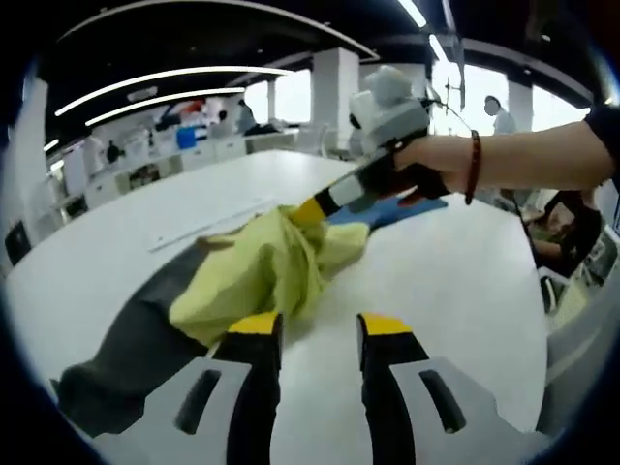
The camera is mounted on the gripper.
Operator: Is the distance from the camera to the point at (425,346) greater than the distance to the point at (449,270)? Answer yes or no.
Robot: no
Operator: What depth would a depth sensor at the camera report for the point at (170,109) in millimeters?
Robot: Its depth is about 3824 mm.
Operator: The point at (144,270) further away than the point at (182,104)? Answer yes or no.
Robot: no
Operator: What's the depth of the point at (364,238) in this frame in millimeters?
Robot: I'd estimate 292 mm.
Operator: What is the distance between the camera and the point at (250,68) in millimeters?
Robot: Roughly 3915 mm.
